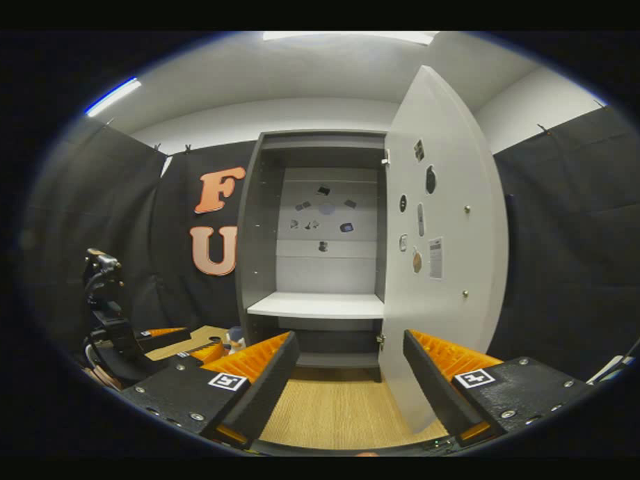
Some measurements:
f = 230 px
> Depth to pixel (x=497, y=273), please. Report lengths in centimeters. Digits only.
12.4
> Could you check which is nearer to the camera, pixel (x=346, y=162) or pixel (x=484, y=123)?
pixel (x=346, y=162)
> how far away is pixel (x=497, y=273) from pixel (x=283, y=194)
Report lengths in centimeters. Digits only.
80.7
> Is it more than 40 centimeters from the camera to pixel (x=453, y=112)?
no
